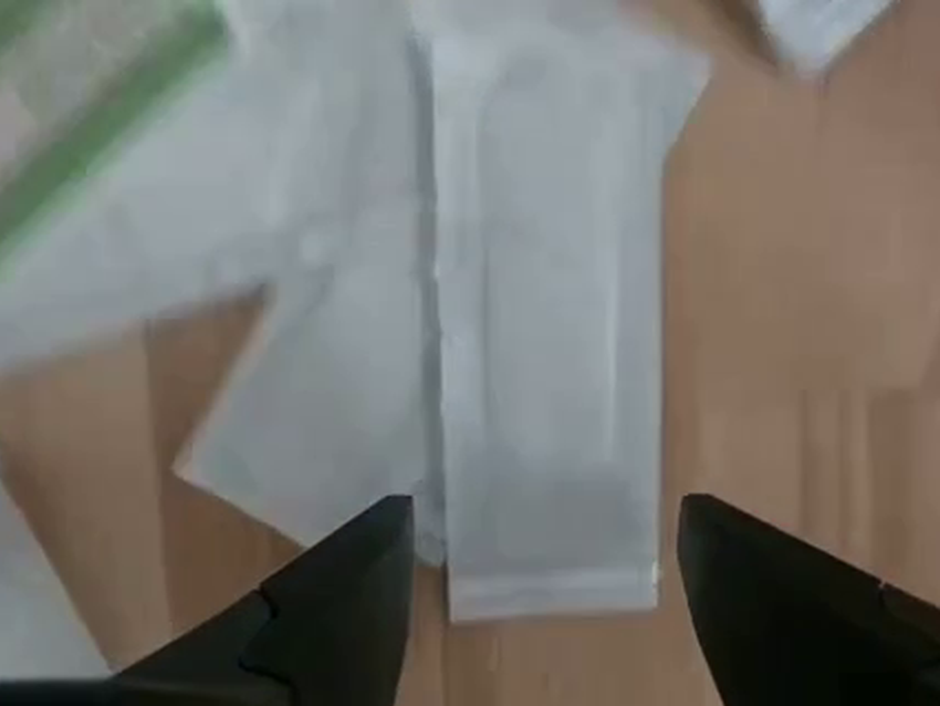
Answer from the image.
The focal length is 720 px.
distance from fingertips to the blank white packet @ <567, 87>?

0.068 m

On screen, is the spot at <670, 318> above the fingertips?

yes

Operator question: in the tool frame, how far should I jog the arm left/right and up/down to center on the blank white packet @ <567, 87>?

right by 0.002 m and up by 0.062 m

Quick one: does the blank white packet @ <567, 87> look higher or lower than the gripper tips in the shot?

higher

